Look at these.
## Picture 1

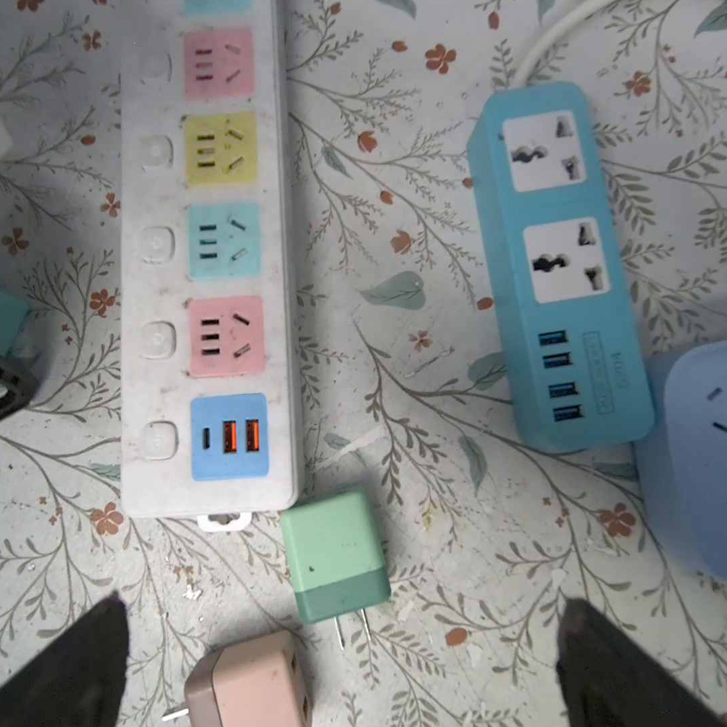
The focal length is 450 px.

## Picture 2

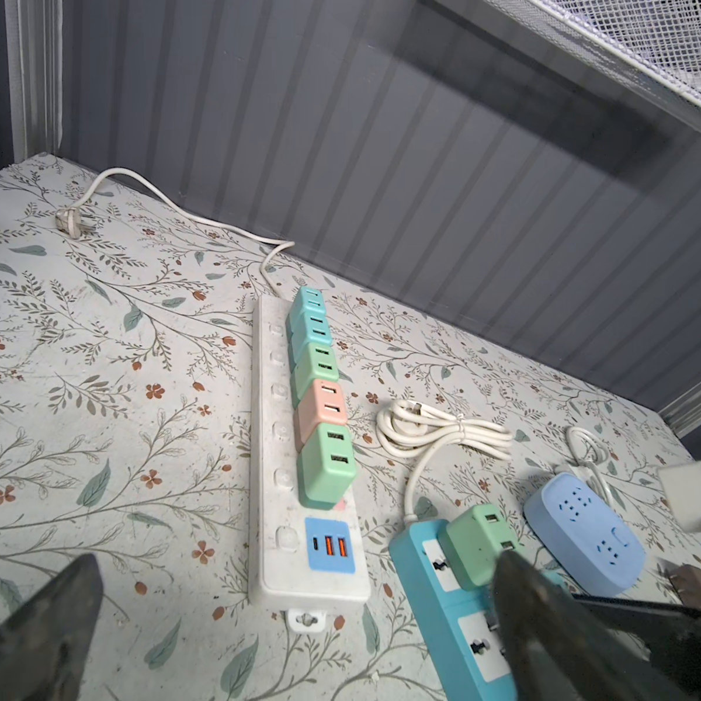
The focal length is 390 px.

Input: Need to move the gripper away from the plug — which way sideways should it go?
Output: left
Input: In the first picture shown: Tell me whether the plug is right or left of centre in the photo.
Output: left
